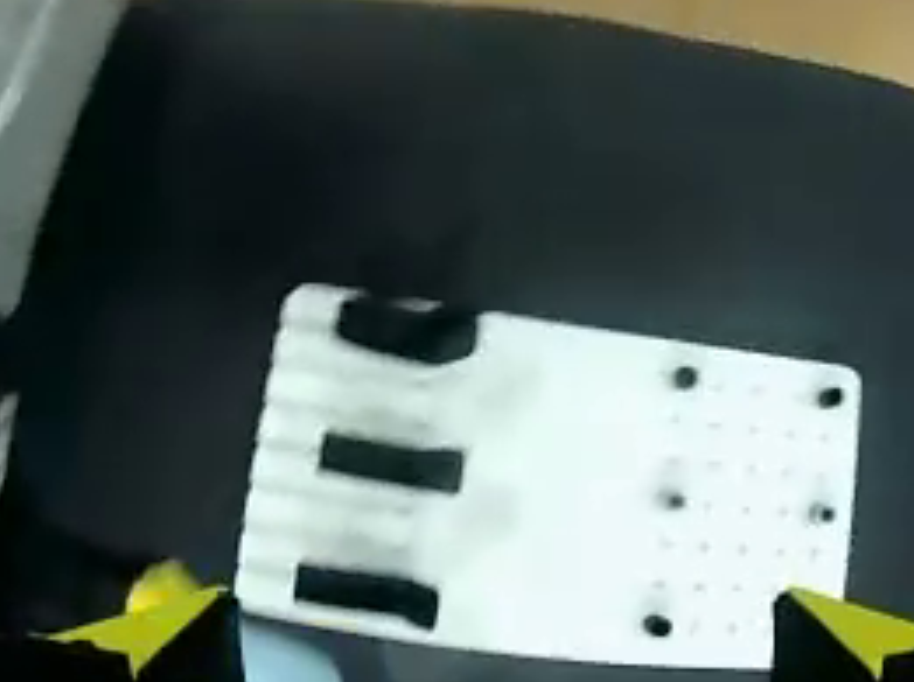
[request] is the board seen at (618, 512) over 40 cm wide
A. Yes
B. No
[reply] B
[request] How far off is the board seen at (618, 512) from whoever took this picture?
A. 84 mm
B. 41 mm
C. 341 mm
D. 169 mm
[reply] C
